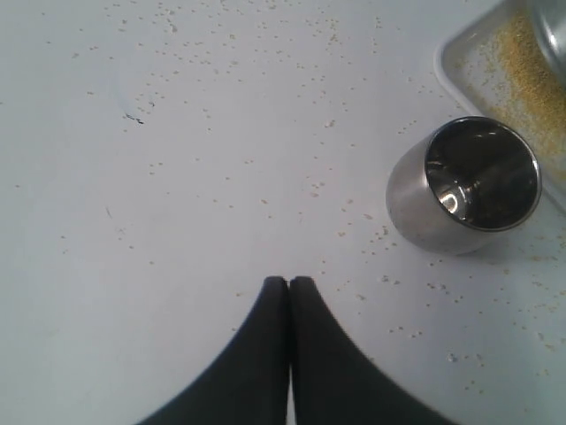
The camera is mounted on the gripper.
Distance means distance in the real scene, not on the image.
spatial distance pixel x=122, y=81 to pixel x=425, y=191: 23.4 centimetres
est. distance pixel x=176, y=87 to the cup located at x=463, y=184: 22.3 centimetres
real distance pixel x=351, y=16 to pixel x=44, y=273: 30.4 centimetres
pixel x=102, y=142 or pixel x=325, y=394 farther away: pixel x=102, y=142
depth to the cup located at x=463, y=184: 30.7 centimetres
